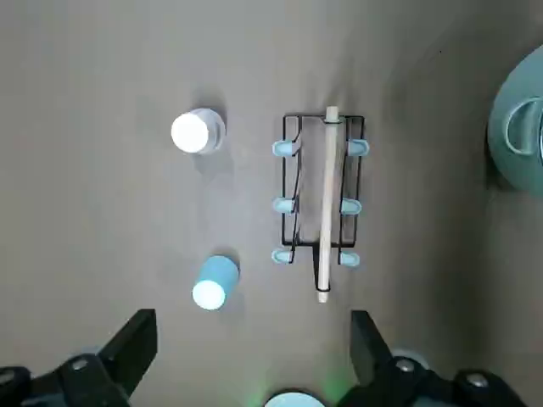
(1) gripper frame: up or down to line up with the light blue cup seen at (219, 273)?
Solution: Move the gripper down.
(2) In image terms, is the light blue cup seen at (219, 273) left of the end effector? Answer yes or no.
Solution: Yes
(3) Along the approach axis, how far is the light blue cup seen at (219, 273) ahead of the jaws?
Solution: 40.0 cm ahead.
